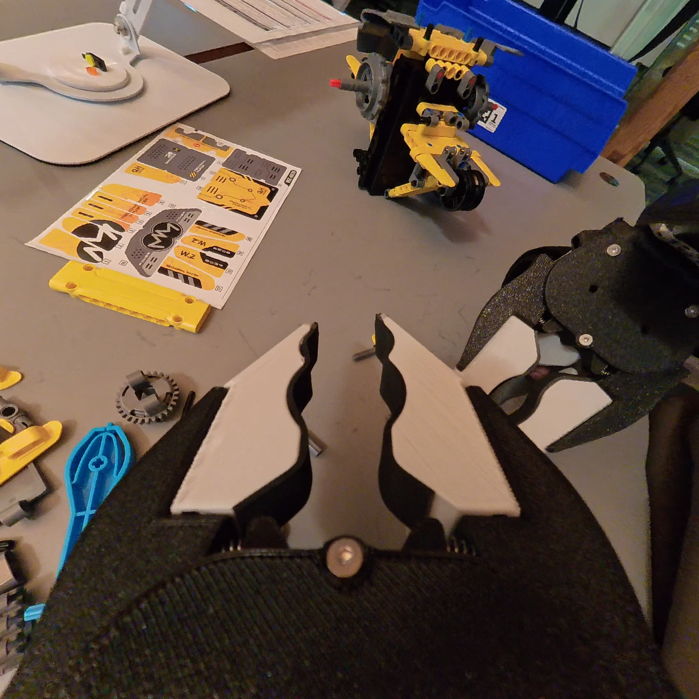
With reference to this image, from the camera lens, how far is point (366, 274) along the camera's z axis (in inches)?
10.74

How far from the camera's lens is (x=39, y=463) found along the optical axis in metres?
0.152

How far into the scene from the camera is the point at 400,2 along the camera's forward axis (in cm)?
324.3

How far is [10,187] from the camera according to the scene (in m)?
0.227

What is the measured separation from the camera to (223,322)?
216 millimetres

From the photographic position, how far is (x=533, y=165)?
450 mm

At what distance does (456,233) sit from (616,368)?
0.222 meters

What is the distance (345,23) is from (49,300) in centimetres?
68.1

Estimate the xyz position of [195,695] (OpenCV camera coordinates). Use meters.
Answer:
(-0.019, 0.042, 0.038)

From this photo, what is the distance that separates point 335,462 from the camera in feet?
0.612

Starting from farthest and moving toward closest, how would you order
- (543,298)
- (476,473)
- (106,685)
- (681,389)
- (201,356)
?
(681,389)
(201,356)
(543,298)
(476,473)
(106,685)

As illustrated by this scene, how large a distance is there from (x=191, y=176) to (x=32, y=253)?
5.24 inches

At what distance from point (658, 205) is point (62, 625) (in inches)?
9.12

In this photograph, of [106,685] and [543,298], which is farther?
[543,298]

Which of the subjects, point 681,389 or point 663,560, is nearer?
point 663,560

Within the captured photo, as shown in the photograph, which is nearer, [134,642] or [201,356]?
[134,642]

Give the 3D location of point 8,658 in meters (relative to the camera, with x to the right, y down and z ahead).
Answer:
(-0.121, 0.110, 0.110)

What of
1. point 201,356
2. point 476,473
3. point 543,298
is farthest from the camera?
point 201,356

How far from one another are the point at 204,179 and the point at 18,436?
0.233 m

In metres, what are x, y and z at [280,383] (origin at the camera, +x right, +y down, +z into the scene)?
(-0.021, 0.011, 0.096)

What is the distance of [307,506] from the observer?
0.560 ft

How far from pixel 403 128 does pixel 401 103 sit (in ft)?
0.072

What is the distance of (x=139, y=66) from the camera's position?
0.337m
